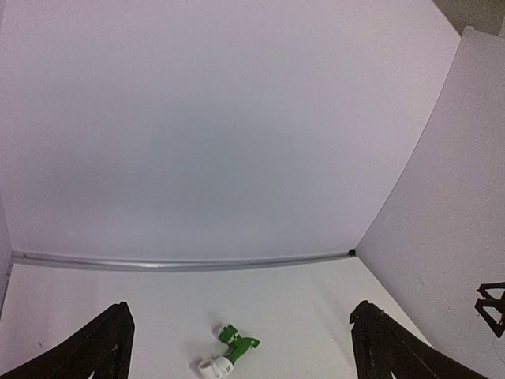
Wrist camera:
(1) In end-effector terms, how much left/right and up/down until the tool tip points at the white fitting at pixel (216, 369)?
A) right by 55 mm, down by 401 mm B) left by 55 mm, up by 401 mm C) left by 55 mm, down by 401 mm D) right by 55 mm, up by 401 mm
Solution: C
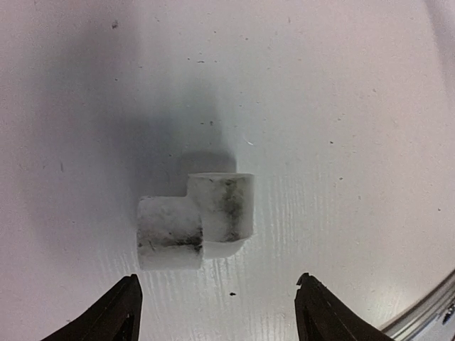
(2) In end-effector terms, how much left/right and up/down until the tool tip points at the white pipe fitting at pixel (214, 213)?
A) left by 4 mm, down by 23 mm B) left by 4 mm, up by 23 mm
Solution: B
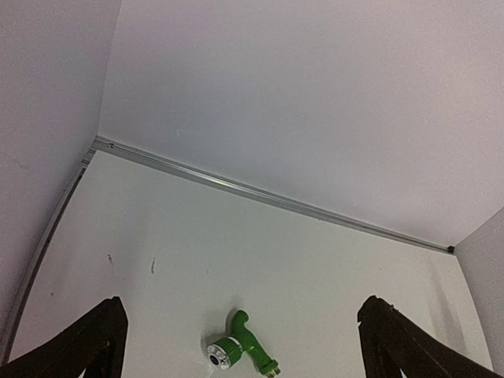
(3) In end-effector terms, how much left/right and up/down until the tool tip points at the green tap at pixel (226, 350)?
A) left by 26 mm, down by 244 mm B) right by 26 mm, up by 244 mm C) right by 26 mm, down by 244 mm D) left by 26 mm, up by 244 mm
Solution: A
